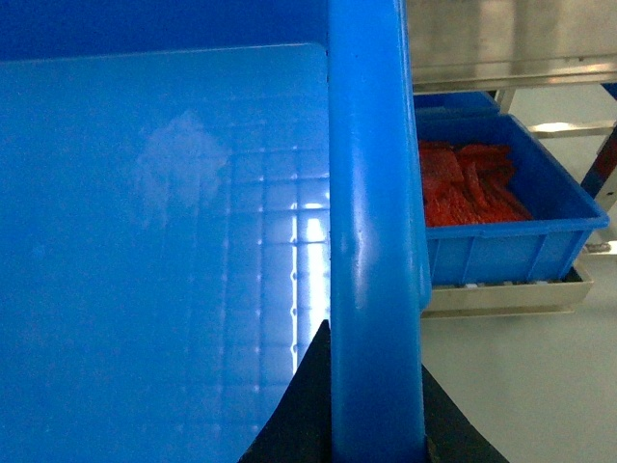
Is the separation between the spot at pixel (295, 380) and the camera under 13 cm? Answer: Yes
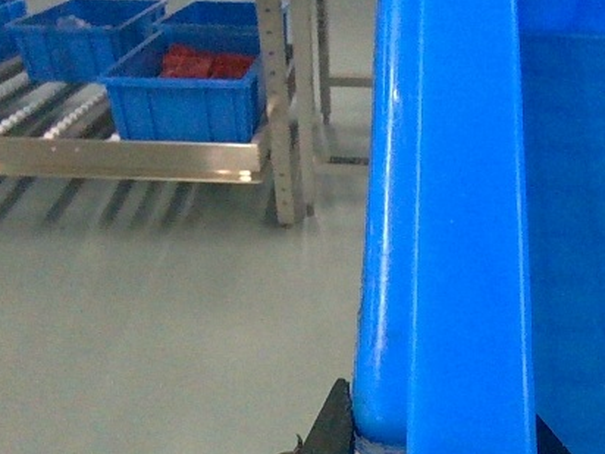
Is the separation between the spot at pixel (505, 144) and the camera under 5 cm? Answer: No
